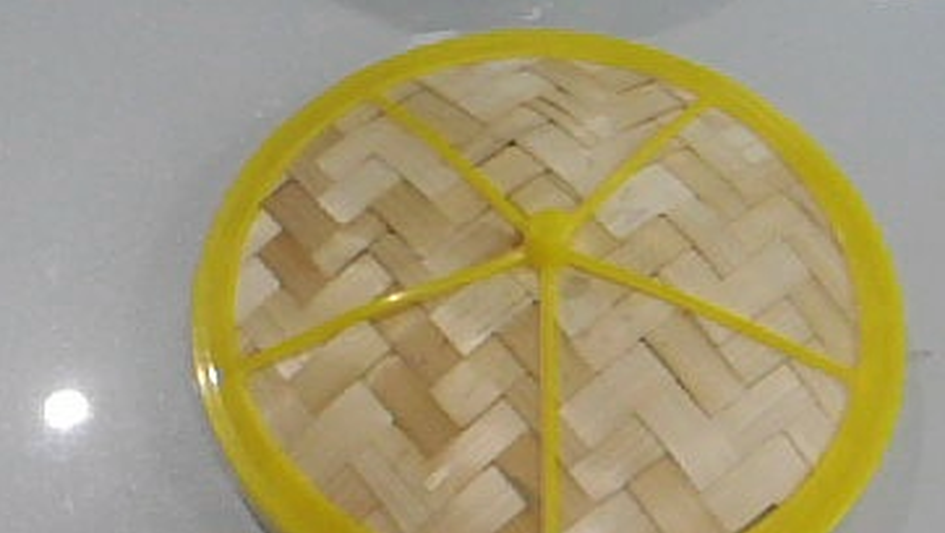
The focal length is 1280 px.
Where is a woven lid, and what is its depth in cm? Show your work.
Location: (549, 312)
Edge pixels: (207, 403), (888, 266)
Apparent span = sqrt((888 - 207)**2 + (403 - 266)**2) = 695 px
Physical span ~ 21.6 cm
Distance = focal length * physical span / apparent span = 1280 * 21.6 / 695 = 39.8 cm
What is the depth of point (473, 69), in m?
0.44
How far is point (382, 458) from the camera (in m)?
0.36
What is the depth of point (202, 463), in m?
0.39
